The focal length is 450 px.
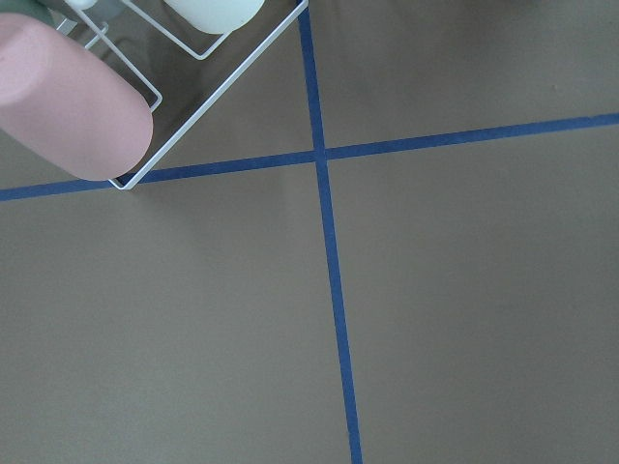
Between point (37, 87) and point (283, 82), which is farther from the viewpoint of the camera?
point (283, 82)

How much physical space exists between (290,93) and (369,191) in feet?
0.361

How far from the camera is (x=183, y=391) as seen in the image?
411mm

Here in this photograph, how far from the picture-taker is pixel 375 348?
40.7 centimetres

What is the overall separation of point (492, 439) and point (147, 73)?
450 mm

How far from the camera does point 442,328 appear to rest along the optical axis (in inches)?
15.94

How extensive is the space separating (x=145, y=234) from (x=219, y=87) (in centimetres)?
14.4

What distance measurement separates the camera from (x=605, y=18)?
1.251 ft

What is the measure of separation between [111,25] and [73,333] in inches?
10.81

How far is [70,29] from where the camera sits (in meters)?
0.386

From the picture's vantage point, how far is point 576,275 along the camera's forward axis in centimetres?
39.9

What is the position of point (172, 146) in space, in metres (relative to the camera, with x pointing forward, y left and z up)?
(0.395, 0.121, 0.078)

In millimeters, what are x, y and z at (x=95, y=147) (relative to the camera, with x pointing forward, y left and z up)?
(296, 141, 57)

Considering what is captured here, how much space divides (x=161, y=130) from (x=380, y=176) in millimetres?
196

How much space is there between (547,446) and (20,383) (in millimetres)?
488

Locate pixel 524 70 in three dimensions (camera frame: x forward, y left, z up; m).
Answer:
(0.386, -0.185, 0.142)

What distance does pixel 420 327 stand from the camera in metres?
0.405

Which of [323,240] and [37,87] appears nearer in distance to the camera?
[37,87]

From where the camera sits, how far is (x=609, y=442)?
411 millimetres

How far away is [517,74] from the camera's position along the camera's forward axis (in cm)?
38.6

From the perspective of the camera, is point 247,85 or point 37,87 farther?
point 247,85
